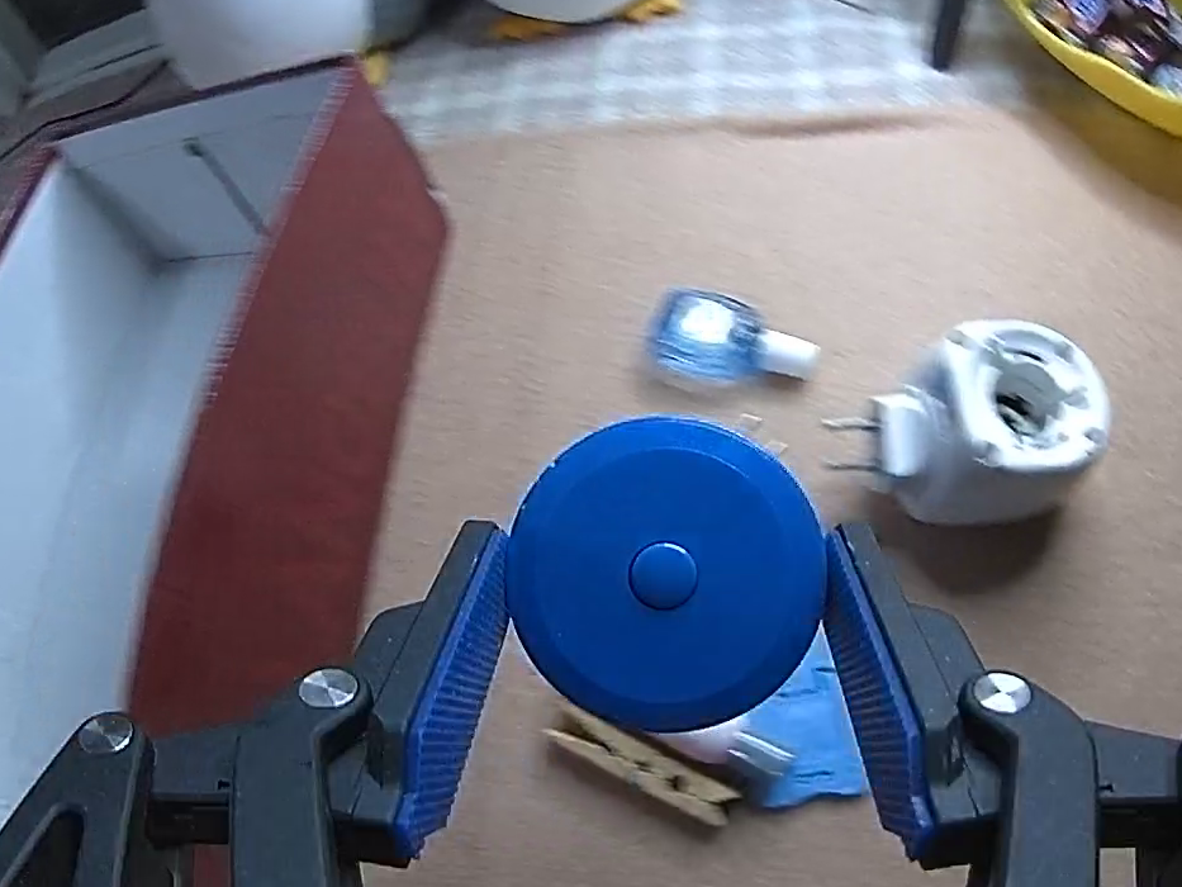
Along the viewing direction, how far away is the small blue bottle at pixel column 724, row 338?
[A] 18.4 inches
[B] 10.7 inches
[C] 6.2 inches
[B]
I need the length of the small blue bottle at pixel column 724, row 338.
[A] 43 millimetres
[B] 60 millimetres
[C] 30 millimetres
[B]
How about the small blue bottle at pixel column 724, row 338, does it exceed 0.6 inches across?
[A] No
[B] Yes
[B]
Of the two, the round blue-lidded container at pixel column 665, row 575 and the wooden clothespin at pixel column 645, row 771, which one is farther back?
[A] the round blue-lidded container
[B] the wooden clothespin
[B]
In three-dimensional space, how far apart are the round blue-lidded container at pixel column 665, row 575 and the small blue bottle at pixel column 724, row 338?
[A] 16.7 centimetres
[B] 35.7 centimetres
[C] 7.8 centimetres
[A]
